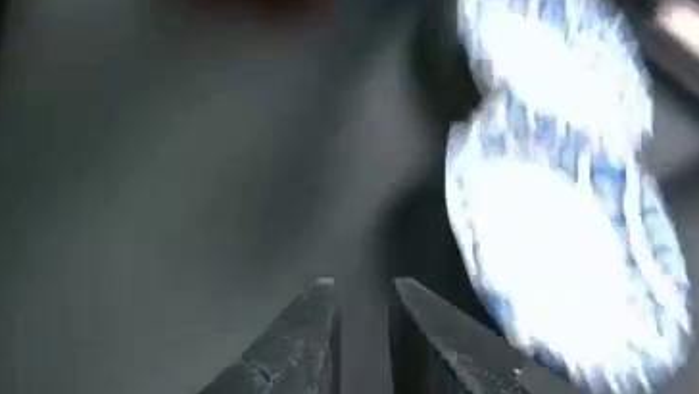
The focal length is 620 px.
farthest of the spot at pixel [667, 270] and the spot at pixel [504, 29]	The spot at pixel [504, 29]
depth at the spot at pixel [29, 100]	287 mm
the spot at pixel [373, 54] range from camera	425 mm
distance from camera to the spot at pixel [248, 47]	373 mm
the spot at pixel [29, 100] ↔ the spot at pixel [444, 93] distance	271 mm
